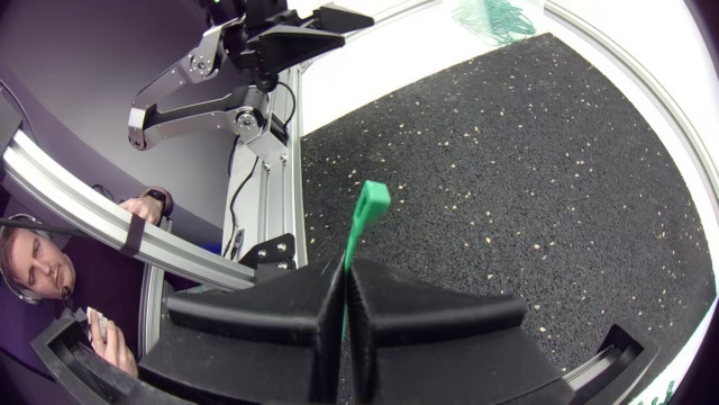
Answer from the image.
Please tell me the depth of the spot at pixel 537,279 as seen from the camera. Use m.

0.202 m

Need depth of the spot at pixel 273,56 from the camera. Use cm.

22.8 cm

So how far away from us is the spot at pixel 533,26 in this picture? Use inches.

13.3 in

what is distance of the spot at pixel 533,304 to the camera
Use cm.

19.2 cm

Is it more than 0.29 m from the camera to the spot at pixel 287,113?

yes

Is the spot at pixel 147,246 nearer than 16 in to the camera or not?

yes

